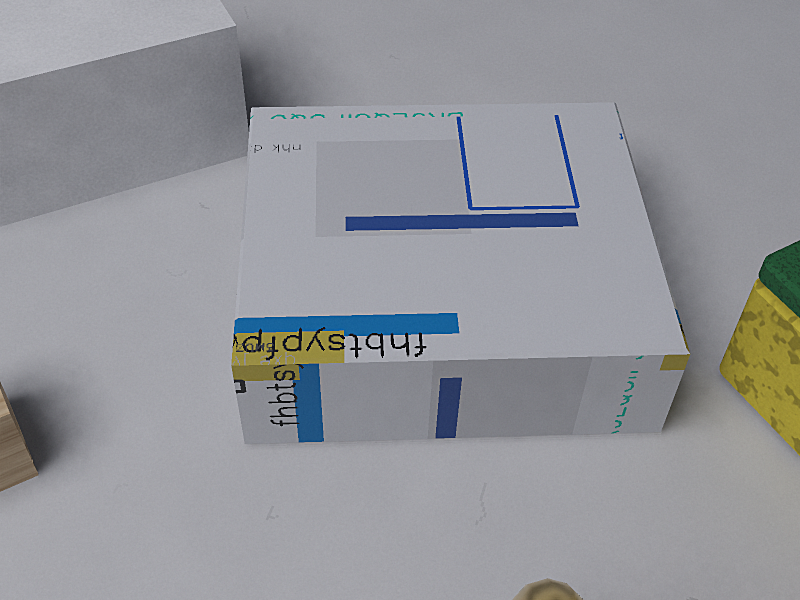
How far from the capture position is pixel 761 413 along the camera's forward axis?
225 millimetres

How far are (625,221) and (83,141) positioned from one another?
5.29 inches

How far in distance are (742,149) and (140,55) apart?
166 mm

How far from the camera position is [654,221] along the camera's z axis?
0.880ft

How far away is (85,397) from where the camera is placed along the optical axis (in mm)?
228

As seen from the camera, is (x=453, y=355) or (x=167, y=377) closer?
(x=453, y=355)

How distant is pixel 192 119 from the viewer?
26.5 centimetres

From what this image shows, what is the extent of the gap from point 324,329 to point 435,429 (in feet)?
0.114

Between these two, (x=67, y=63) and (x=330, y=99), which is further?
(x=330, y=99)

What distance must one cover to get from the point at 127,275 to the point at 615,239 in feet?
0.388

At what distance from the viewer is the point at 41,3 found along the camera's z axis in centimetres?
25.6

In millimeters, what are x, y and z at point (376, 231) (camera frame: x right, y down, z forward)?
(-5, -15, 223)

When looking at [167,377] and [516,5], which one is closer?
[167,377]

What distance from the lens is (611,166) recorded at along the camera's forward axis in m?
0.238

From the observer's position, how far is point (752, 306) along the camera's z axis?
214 mm

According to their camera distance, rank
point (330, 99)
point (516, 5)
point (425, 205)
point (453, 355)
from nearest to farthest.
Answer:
point (453, 355), point (425, 205), point (330, 99), point (516, 5)

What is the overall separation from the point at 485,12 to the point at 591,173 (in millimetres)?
115

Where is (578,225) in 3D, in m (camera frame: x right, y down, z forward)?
(0.039, -0.016, 0.225)

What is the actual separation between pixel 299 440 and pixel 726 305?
110mm

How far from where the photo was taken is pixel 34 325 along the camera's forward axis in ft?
0.791

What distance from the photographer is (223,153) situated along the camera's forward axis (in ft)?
0.912

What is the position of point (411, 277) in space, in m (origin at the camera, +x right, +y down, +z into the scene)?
(0.002, -0.005, 0.214)

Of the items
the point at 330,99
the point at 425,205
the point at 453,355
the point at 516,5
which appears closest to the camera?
the point at 453,355
